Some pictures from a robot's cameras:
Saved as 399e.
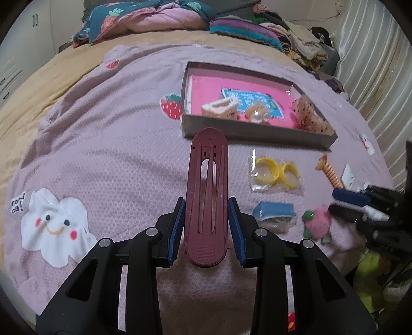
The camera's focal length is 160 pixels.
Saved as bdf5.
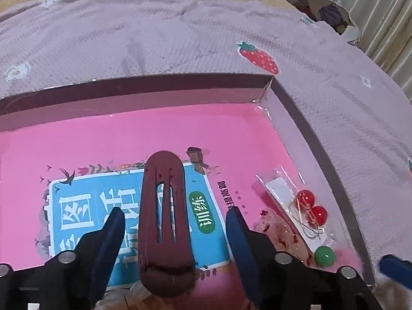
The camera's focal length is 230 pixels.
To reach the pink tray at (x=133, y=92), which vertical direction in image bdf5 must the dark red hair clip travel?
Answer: Up
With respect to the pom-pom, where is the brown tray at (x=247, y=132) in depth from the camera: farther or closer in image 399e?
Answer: Farther
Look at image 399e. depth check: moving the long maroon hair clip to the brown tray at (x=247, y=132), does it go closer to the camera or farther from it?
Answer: Farther
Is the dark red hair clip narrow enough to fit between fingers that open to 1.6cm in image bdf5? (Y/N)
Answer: N
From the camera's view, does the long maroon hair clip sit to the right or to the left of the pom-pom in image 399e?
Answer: Left
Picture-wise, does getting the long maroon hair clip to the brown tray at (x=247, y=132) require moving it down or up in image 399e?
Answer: Up
